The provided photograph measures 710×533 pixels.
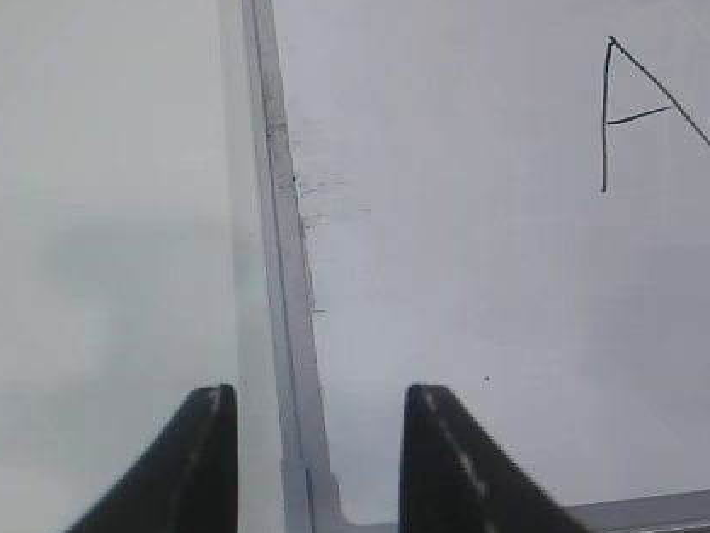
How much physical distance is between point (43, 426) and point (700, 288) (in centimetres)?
27.2

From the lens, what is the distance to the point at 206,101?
1.427ft

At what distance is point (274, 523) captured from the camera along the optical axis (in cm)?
30.5

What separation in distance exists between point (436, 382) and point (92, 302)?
152mm

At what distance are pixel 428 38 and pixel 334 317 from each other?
0.187 metres

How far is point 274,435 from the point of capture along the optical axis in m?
0.325

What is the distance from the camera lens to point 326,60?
0.451 meters

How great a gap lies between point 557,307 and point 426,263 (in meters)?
0.057

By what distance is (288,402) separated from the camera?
331mm

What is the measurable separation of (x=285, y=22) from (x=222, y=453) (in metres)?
0.403

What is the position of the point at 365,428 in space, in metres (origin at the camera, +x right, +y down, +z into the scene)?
(0.004, 0.062, 0.324)

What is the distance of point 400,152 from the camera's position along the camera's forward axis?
1.340 feet

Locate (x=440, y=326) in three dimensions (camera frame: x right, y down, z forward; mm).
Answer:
(35, 24, 350)

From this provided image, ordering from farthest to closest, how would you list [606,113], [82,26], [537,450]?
[82,26] → [606,113] → [537,450]

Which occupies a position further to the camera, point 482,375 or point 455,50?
point 455,50

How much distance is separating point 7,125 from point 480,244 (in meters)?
0.252

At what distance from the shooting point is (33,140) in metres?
0.421

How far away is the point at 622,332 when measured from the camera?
0.347 meters

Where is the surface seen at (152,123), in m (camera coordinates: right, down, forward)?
(-0.105, -0.074, 0.427)

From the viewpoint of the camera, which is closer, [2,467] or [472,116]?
[2,467]

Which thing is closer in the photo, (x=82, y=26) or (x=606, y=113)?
(x=606, y=113)

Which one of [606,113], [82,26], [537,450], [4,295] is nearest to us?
[537,450]

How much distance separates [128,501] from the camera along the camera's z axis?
0.281 ft
